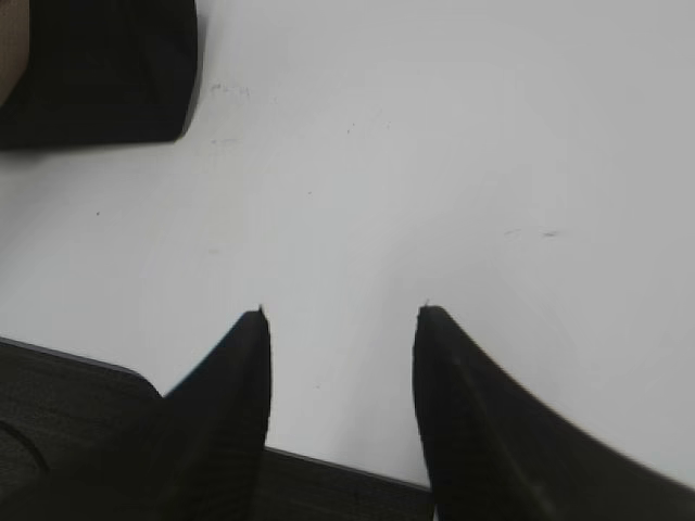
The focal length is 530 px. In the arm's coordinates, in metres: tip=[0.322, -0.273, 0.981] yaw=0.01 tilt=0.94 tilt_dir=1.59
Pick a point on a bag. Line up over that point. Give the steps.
Bag: pixel (104, 71)
Where the gripper would land: (346, 464)
Offset right in the picture ≈ -0.158 m
Offset up in the picture ≈ 0.240 m
Picture right, in the arm's axes = (cos(yaw), sin(yaw)) = (cos(0.01), sin(0.01)) = (1.000, 0.010)
Picture up, in the arm's axes = (-sin(yaw), cos(yaw)) = (-0.010, 1.000)
Move = offset right * picture right + offset up * picture up = -0.158 * (1.000, 0.010) + 0.240 * (-0.010, 1.000) = (-0.160, 0.238) m
Goal = tip + move = (0.322, -0.273) + (-0.160, 0.238) = (0.162, -0.035) m
Distance to move = sqrt((-0.160)^2 + 0.238^2) = 0.287 m
Lined up before the move (within 0.02 m)? 0.287 >= 0.02, so no
